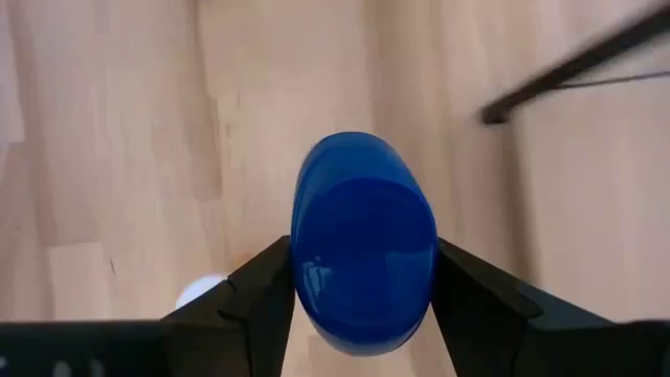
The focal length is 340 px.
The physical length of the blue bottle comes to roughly 7 cm.
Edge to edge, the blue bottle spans 4 cm.
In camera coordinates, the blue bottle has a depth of 9 cm.
